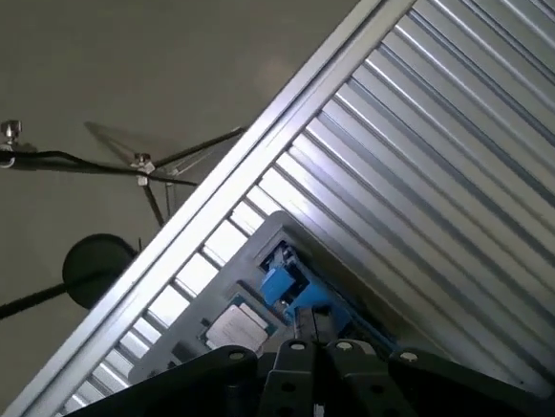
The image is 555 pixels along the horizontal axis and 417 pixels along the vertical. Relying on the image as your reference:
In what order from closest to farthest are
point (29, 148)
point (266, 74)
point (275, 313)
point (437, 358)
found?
point (437, 358) → point (275, 313) → point (29, 148) → point (266, 74)

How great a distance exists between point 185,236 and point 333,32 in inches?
8.86

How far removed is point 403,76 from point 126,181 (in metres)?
1.017

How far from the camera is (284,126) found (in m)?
0.332

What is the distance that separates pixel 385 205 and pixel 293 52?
0.926m

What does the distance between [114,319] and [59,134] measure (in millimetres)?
1021

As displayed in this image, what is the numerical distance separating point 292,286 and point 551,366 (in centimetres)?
30.4

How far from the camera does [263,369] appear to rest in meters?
0.104

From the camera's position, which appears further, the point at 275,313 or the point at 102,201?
the point at 102,201

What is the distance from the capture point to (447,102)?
327 mm

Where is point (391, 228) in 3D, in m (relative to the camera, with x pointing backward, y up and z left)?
(-0.332, -0.017, -0.102)

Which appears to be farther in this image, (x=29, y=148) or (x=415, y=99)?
(x=29, y=148)

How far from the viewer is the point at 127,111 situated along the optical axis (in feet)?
3.763

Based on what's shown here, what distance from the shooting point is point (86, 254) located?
1.142 m

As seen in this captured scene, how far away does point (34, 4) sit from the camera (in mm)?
1140

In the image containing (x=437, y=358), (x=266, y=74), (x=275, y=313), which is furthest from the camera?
(x=266, y=74)

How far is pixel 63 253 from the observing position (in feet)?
3.877

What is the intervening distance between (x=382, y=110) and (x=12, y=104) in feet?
4.105

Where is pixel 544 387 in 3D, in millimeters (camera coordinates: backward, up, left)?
(-333, -162, -241)

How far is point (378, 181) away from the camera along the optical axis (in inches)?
13.04

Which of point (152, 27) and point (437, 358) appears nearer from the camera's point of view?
point (437, 358)

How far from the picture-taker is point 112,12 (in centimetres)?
113.6

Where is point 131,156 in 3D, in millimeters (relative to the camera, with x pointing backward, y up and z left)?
(-1152, 160, 449)
